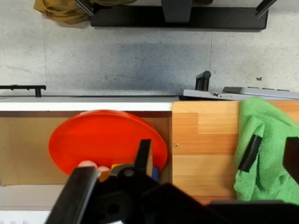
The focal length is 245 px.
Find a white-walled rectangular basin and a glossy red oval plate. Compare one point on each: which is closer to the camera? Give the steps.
White-walled rectangular basin: at (64, 106), depth ≈ 36.9 cm
Glossy red oval plate: at (104, 143), depth ≈ 41.0 cm
Depths: 36.9 < 41.0
Closer to the camera: white-walled rectangular basin
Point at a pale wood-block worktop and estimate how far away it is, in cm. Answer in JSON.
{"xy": [206, 166], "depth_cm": 35.6}
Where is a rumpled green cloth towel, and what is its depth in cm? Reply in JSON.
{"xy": [270, 157], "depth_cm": 32.3}
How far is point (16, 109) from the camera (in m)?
0.377
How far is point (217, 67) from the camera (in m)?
0.914
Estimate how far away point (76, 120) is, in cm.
36.1
